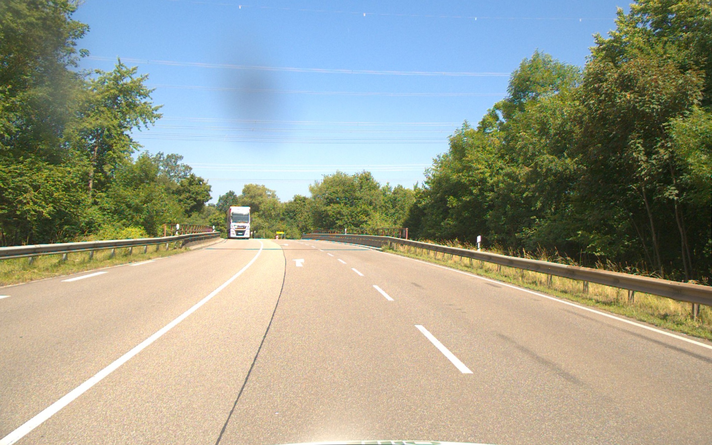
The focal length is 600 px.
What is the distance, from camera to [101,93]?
4151cm

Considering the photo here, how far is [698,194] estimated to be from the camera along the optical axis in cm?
1553

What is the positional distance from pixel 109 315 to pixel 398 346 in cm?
497

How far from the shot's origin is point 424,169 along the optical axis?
4165 centimetres

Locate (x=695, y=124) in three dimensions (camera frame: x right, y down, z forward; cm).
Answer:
(832, -225, 1491)

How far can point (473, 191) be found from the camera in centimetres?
3359

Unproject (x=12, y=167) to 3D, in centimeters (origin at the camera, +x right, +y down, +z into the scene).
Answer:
(-1413, -198, 2418)

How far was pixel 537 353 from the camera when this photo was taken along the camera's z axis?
23.7 feet

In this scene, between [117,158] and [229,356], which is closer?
[229,356]

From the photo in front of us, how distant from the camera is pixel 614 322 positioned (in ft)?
31.4

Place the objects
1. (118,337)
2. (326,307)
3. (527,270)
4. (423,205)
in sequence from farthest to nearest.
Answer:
(423,205), (527,270), (326,307), (118,337)

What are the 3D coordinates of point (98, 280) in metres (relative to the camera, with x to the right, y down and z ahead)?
(-6.56, 1.48, 14.93)

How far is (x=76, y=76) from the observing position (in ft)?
96.9

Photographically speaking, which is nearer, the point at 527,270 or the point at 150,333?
the point at 150,333

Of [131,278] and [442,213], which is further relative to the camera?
[442,213]

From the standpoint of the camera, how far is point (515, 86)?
36.8m

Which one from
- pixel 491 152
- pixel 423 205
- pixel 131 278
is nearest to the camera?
pixel 131 278

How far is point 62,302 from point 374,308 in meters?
5.79

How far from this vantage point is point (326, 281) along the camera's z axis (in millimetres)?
15807

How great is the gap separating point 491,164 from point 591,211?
12832 millimetres

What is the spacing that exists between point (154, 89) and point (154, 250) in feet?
64.2

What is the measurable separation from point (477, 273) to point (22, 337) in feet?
45.7

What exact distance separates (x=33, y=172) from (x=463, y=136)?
23025 millimetres
